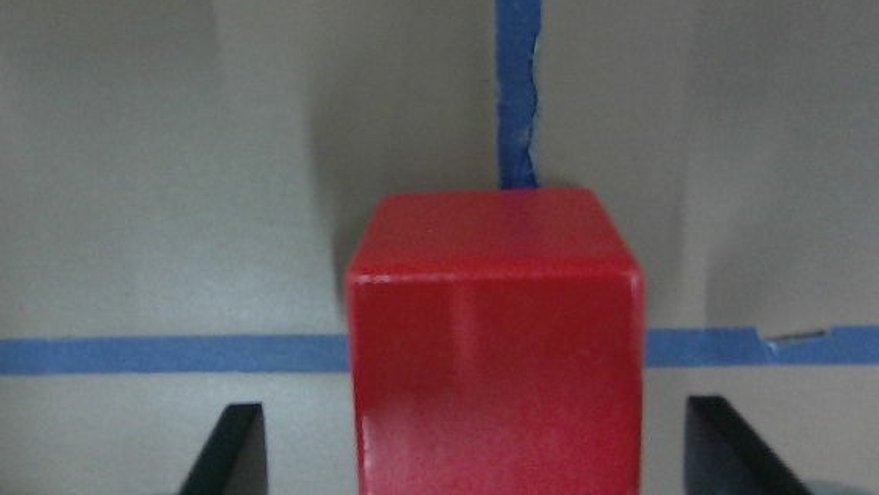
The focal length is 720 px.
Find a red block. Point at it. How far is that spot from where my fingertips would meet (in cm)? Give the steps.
Where the fingertips would meet: pixel (472, 424), depth ~ 16.0 cm
Red block: pixel (495, 301), depth ~ 11.8 cm
Forward = object depth - fingertip depth = 11.8 - 16.0 = -4.2 cm
Right of the fingertips ~ 0.1 cm
Down from the fingertips ~ -3.6 cm
Straight-line distance = sqrt(forward**2 + right**2 + down**2) = sqrt((-4.2)**2 + 0.1**2 + (-3.6)**2) = 5.5 cm
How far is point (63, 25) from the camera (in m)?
0.163
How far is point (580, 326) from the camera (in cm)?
11.7
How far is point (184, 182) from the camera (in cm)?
17.0
